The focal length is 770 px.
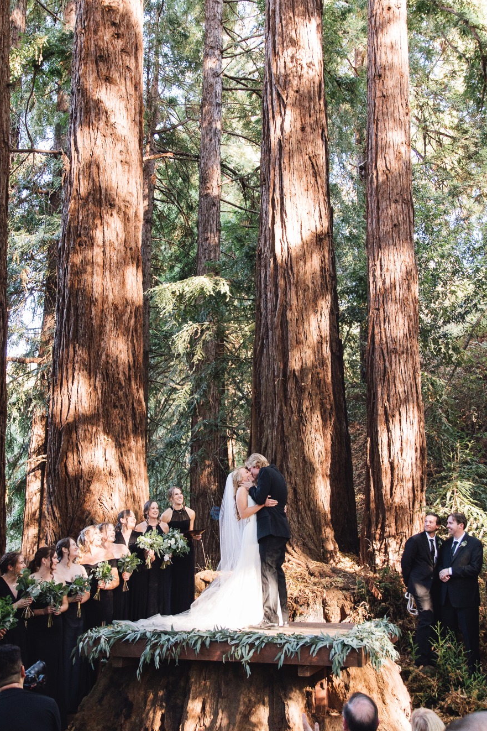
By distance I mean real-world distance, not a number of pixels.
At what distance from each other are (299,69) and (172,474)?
429 inches

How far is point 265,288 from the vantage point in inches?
456

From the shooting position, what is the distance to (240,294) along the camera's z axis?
53.9ft

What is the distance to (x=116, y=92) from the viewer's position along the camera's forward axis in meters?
9.50

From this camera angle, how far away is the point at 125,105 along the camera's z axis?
9.56 meters

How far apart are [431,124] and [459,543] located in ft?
40.3

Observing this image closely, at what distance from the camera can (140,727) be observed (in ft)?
24.0

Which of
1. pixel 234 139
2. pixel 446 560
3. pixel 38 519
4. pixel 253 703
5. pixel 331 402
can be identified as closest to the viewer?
pixel 253 703

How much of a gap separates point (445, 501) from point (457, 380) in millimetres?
6081

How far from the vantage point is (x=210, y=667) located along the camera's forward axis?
719cm

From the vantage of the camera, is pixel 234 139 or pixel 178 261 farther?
pixel 234 139

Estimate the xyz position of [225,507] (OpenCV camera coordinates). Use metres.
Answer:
(-0.21, 1.64, 8.88)

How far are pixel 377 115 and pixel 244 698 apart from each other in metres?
8.97

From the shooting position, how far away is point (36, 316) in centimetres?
1819

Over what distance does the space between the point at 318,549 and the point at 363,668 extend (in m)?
3.24

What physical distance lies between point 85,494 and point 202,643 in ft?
7.68

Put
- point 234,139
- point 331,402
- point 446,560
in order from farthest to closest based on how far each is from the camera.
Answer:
point 234,139 > point 331,402 > point 446,560

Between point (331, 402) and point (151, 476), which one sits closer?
point (331, 402)

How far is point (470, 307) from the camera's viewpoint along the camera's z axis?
16419 mm

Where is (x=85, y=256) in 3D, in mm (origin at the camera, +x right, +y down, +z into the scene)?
(-1840, -1272, 9088)

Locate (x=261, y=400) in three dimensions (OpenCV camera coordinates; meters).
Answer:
(0.26, 0.51, 11.35)

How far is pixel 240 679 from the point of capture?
23.0 ft

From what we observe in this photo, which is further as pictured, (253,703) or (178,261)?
(178,261)
